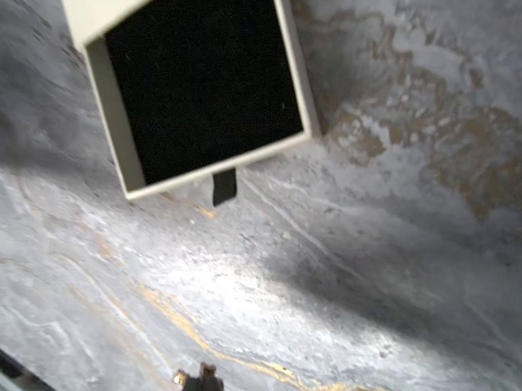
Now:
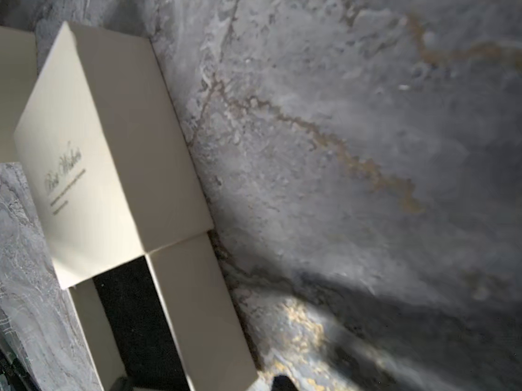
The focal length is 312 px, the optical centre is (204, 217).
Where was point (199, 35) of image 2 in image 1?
out of view
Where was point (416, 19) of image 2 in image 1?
out of view
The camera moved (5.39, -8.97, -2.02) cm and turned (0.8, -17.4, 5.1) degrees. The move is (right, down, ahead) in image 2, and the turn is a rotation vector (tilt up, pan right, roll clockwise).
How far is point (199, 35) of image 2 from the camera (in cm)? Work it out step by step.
In image 1: out of view, so can't triangulate
Depth by eye ≈ 11.3 cm
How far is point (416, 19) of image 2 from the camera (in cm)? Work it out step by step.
In image 1: out of view, so can't triangulate
Depth by eye ≈ 7.1 cm
